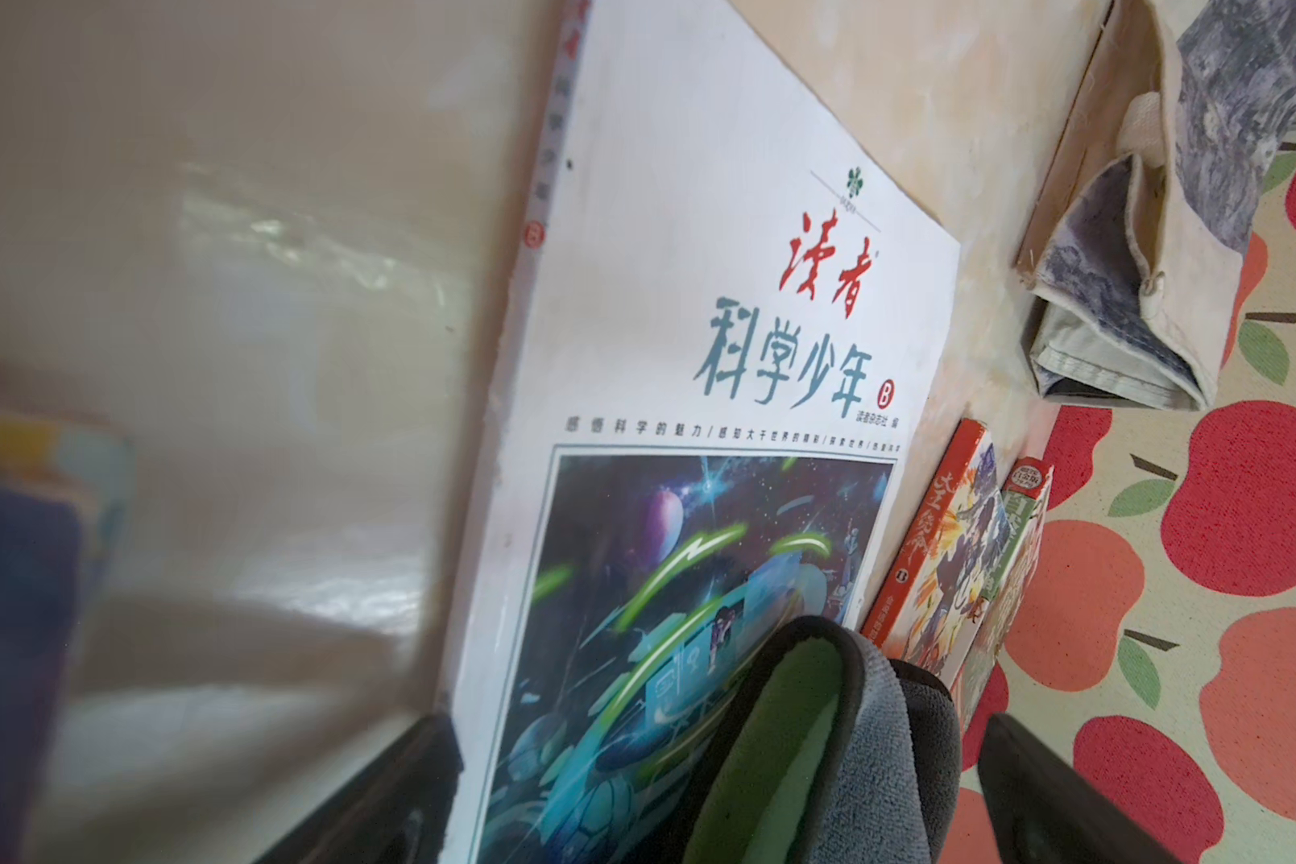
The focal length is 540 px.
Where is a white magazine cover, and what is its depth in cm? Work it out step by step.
Pixel: (730, 304)
Edge pixels: (624, 853), (777, 58)
Span in pixels = √((777 − 624)² + (853 − 58)²) = 810 px
Physical span ≈ 20.9 cm
Distance = focal length × physical span / span in pixels = 540 × 20.9 / 810 = 13.9 cm
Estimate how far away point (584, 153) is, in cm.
9.5
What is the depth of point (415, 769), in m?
0.081
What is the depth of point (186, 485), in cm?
6.8
